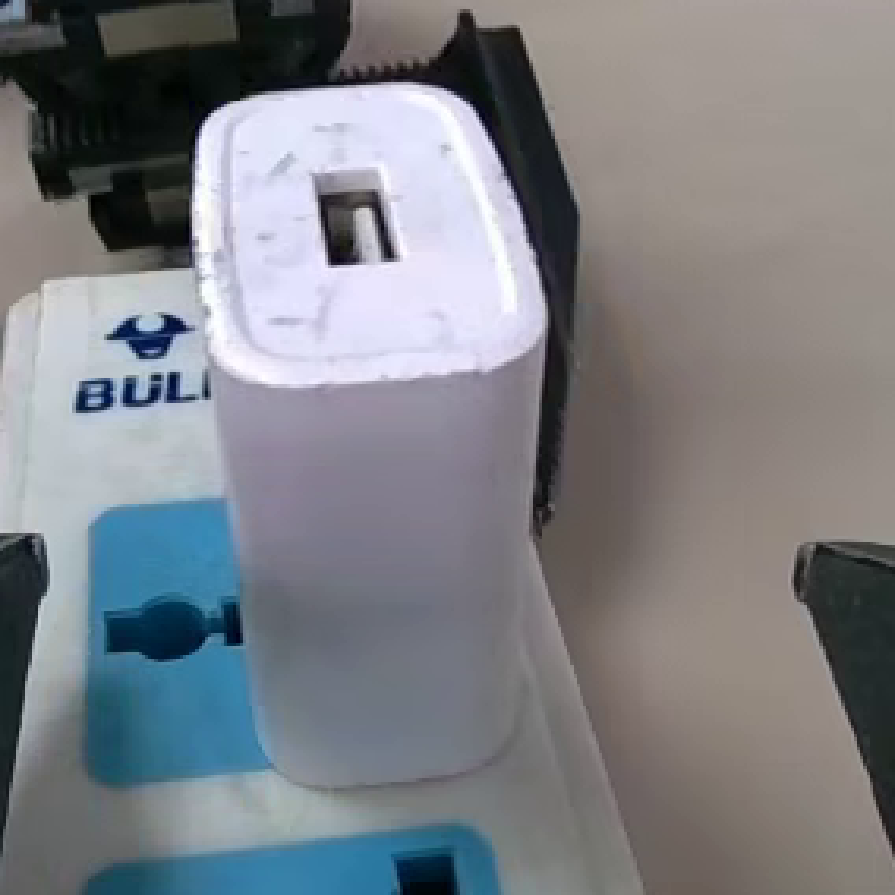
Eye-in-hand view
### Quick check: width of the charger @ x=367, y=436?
around 23 millimeters

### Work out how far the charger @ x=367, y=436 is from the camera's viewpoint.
around 90 millimeters

